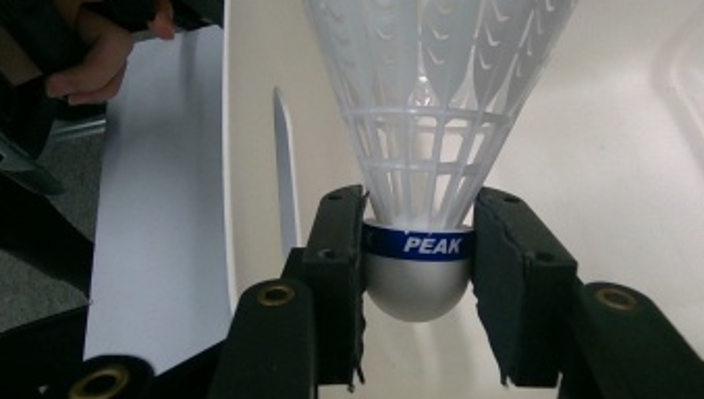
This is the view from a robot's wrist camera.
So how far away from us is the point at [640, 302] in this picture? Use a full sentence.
The range from the camera to the point at [640, 302] is 2.6 inches.
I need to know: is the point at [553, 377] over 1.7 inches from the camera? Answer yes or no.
Yes
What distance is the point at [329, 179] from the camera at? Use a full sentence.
The distance between the lens and the point at [329, 179] is 8.7 inches.
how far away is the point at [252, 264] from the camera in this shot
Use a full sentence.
In camera coordinates, the point at [252, 264] has a depth of 4.8 inches.
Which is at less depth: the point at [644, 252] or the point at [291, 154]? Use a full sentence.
Weighing the point at [644, 252] against the point at [291, 154] for camera distance, the nearer is the point at [291, 154].
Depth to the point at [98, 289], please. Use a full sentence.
From the lens, the point at [98, 289] is about 11.2 inches away.
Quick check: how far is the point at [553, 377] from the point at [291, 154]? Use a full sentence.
Between the point at [553, 377] and the point at [291, 154], the distance is 5.4 inches.
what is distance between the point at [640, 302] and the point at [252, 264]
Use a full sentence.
Taking depth into account, the point at [640, 302] and the point at [252, 264] are 3.5 inches apart.
